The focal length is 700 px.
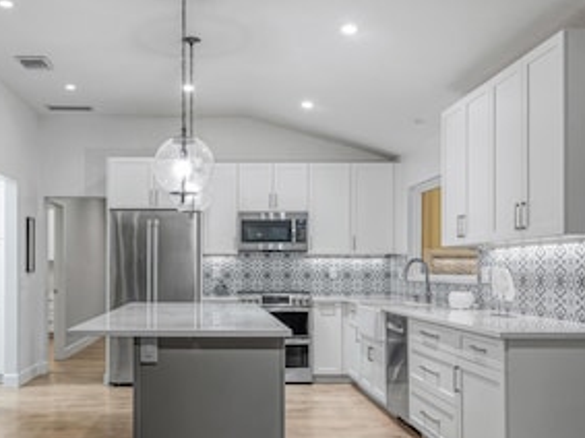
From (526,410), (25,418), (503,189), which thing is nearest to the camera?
(526,410)

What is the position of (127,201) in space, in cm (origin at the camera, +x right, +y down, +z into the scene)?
(-168, -18, 691)

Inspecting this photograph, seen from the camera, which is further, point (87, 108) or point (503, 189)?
point (87, 108)

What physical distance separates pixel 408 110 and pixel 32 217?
375cm

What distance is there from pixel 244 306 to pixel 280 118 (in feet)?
9.20

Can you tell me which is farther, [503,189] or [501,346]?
[503,189]

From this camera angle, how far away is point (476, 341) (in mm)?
3883

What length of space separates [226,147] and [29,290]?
2.55 metres

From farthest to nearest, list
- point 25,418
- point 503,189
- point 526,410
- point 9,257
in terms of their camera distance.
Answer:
point 9,257, point 25,418, point 503,189, point 526,410

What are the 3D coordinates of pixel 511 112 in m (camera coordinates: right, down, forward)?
(1.16, -0.57, 4.16)

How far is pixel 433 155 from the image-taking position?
6.52 m

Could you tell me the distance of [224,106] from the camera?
7.04 metres

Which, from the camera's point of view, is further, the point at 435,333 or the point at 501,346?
the point at 435,333

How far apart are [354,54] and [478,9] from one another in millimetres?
1166

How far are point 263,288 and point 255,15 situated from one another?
11.7 feet

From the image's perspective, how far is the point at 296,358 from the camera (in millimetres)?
6824

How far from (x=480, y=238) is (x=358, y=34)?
149cm

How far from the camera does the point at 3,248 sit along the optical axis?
6357 millimetres

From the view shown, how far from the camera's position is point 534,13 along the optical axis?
12.9 feet

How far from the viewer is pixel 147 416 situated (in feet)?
10.5

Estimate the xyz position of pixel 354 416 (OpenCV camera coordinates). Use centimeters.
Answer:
(47, 156, 555)

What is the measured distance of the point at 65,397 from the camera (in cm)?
600

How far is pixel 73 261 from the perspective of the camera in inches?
371
